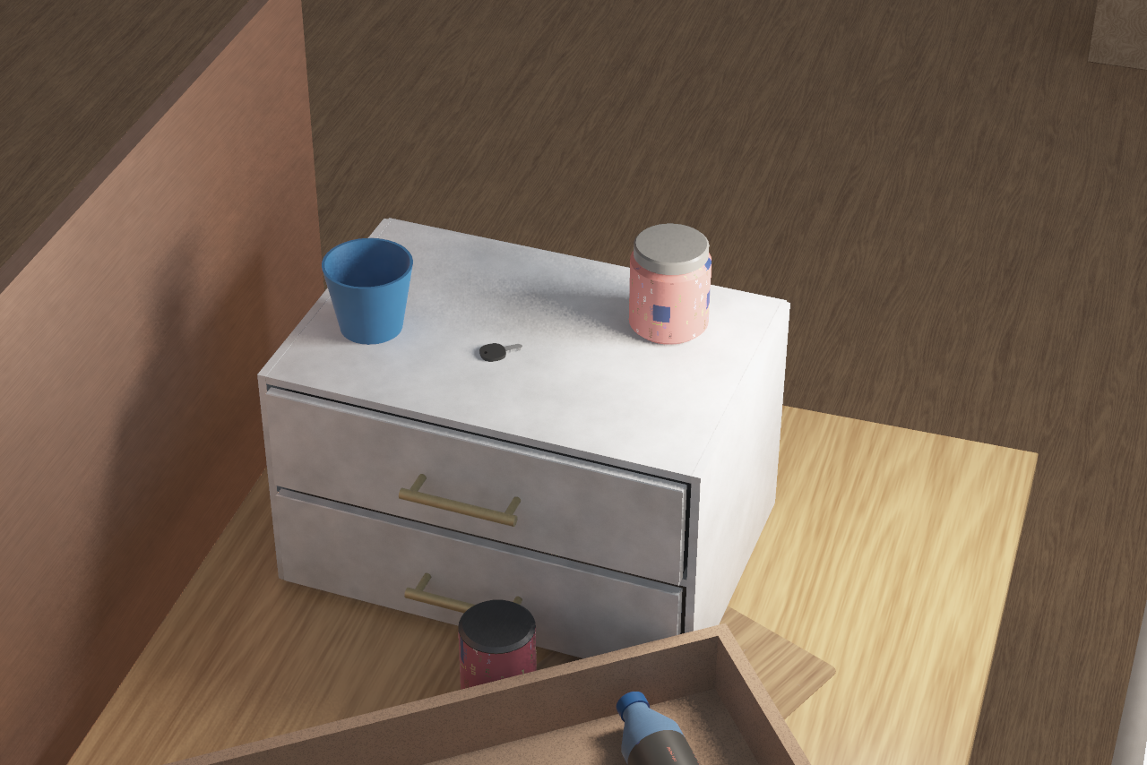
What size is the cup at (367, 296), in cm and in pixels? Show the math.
True span ≈ 10.9 cm
Edges: (367, 238), (367, 344)
Apparent span = 344 − 238 = 106 px
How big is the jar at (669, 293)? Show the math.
True span ≈ 11.9 cm
Edges: (668, 344), (671, 224)
Apparent span = √((671 − 668)² + (344 − 224)²) = 120 px
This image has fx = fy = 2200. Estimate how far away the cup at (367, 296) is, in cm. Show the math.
Distance = focal length × true span ÷ apparent span = 2200 × 10.9 ÷ 106 = 226.2 cm
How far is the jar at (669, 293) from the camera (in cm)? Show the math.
Distance = focal length × true span ÷ apparent span = 2200 × 11.9 ÷ 120 = 218.2 cm
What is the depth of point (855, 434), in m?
2.51
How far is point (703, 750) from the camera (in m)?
2.12
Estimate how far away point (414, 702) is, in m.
2.06
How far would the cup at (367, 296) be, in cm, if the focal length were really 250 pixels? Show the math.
Distance = focal length × true span ÷ apparent span = 250 × 10.9 ÷ 106 = 25.7 cm
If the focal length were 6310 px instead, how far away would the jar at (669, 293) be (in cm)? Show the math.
Distance = focal length × true span ÷ apparent span = 6310 × 11.9 ÷ 120 = 625.7 cm
